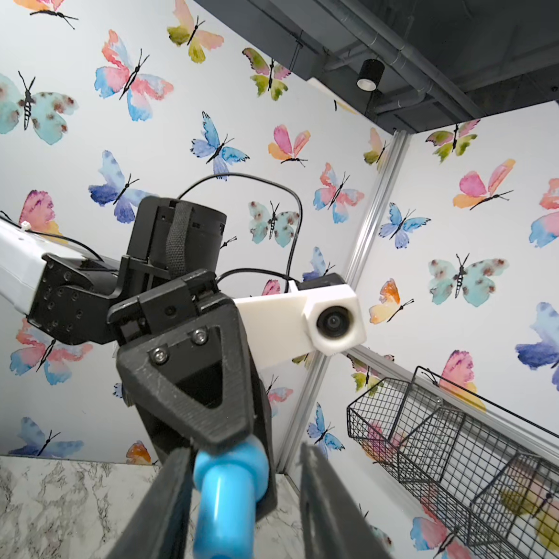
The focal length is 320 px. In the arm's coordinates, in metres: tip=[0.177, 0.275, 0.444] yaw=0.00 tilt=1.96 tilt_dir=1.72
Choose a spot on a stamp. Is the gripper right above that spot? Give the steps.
Stamp: pixel (225, 502)
Where the gripper would land: (239, 468)
Error right in the picture ≈ -0.002 m
Error up in the picture ≈ -0.008 m
Picture right, in the arm's axes = (cos(yaw), sin(yaw)) = (cos(0.00), sin(0.00)) = (1.000, 0.000)
Picture up, in the arm's axes = (-sin(yaw), cos(yaw)) = (0.000, 1.000)
Move = error right · picture right + error up · picture up = -0.002 · (1.000, 0.000) + (-0.008) · (0.000, 1.000) = (-0.002, -0.008) m
Target = tip + move = (0.177, 0.275) + (-0.002, -0.008) = (0.175, 0.267) m
Distance to move = √((-0.002)² + (-0.008)²) = 0.008 m
Lined up (within 0.02 m)? 0.008 < 0.02, so yes
